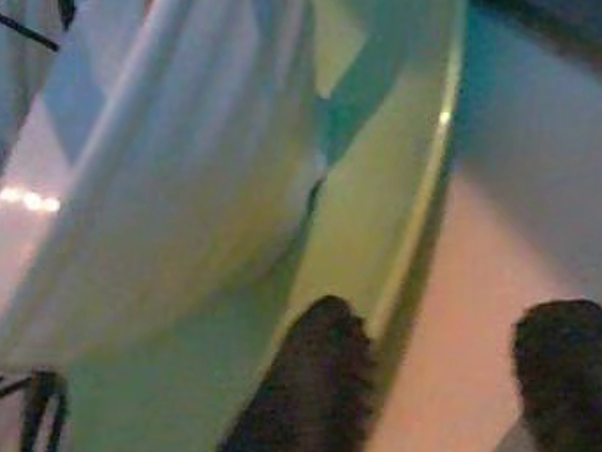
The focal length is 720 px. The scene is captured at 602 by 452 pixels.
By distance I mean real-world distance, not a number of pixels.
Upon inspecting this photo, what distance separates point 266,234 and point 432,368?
6.3cm

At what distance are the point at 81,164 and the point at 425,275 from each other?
0.07m

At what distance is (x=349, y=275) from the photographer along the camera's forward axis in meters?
0.16

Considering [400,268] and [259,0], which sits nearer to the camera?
[400,268]

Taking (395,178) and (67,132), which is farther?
(67,132)

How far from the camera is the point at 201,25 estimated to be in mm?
140

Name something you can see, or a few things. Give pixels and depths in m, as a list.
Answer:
- round green plate (402, 88): 0.173 m

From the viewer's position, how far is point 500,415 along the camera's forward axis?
0.11 meters

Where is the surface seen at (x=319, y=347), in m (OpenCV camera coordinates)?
(0.002, 0.015, 0.088)

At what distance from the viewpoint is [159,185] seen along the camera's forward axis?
14.4cm

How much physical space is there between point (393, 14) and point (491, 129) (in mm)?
59

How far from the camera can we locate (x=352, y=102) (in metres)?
0.19

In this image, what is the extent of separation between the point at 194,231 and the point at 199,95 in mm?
29

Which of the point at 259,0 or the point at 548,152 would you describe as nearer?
the point at 548,152

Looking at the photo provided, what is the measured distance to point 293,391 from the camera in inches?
3.02

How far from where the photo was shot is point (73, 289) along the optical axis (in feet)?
0.48

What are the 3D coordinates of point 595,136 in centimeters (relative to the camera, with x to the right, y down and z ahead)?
(5.1, -1.6, 12.1)

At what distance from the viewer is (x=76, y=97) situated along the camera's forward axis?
266 millimetres
